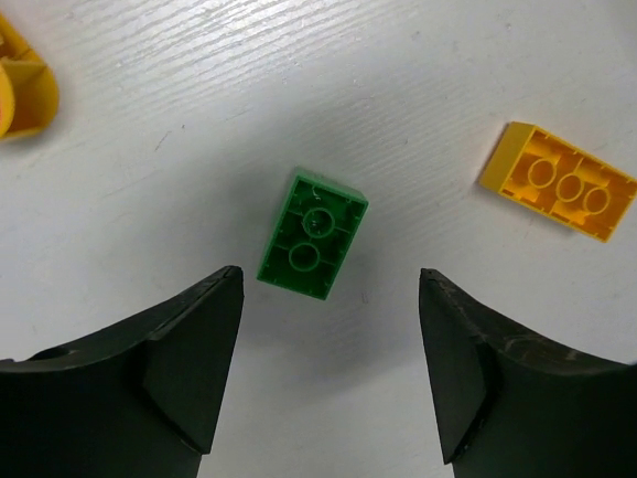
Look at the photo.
Q1. If a hook dragged the orange-yellow lego located at (535,169) horizontally until it reached the nearer side edge of the picture, would it move right or left?
A1. right

Q2. The green brick located at (322,214) is not as close as the orange-yellow lego located at (535,169) to which side edge of the photo, left or right?
A2. right

